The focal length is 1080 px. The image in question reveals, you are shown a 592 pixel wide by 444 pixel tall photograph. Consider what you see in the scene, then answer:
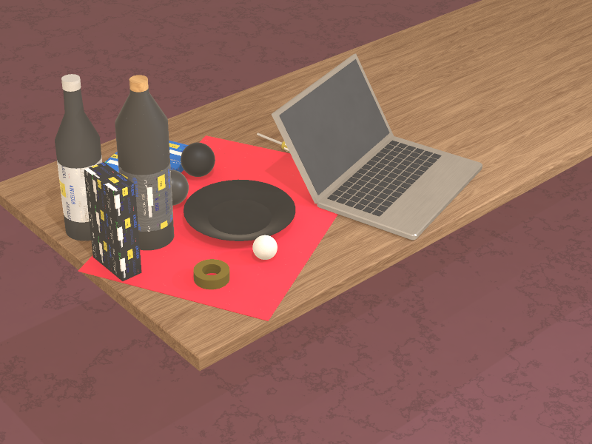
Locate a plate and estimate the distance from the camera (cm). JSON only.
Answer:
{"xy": [239, 210], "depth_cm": 200.7}

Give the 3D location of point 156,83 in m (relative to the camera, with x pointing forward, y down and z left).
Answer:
(3.974, -0.508, 0.511)

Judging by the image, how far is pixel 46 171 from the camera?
2.12 m

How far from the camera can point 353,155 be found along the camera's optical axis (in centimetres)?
212.4

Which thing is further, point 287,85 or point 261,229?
point 287,85

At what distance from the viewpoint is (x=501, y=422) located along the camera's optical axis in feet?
8.36

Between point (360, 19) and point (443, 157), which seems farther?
point (360, 19)

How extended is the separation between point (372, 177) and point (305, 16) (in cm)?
253.1

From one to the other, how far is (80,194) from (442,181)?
69.1 cm

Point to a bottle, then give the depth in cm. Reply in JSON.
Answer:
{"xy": [146, 163], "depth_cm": 180.5}

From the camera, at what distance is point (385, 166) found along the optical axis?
6.993 feet

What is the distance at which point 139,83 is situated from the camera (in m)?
1.75

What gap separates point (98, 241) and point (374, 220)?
49.8cm

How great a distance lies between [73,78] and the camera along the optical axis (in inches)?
70.48

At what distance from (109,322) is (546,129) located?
1.24 m

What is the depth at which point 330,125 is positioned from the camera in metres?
2.09

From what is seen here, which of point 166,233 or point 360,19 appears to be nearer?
point 166,233

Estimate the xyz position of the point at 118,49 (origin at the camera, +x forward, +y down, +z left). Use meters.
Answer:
(4.205, -0.667, 0.687)

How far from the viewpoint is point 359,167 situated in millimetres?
2127
